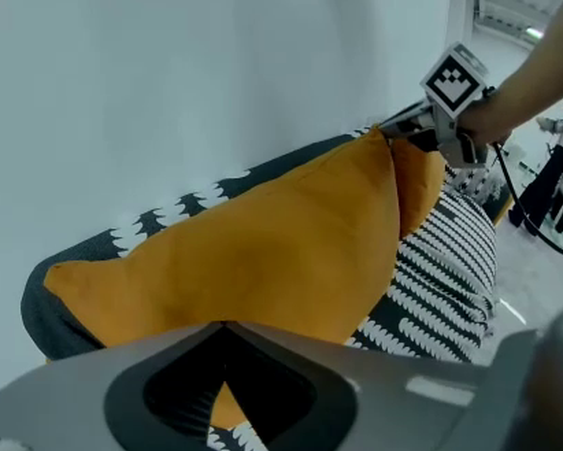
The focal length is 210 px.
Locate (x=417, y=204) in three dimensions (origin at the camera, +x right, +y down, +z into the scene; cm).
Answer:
(44.5, -6.6, 64.8)

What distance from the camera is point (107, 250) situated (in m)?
0.22

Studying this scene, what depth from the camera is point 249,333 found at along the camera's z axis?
9.3 cm

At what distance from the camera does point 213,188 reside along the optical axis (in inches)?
13.01

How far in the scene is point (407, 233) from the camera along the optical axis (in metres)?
0.71

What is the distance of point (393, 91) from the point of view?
0.64 metres

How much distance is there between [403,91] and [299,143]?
0.60 m

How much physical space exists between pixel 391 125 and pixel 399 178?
0.39 meters

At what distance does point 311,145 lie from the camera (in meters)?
0.48

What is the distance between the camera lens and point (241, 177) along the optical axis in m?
0.36

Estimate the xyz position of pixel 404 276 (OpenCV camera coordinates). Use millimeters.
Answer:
(374, 148, 598)

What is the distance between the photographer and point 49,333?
154 millimetres
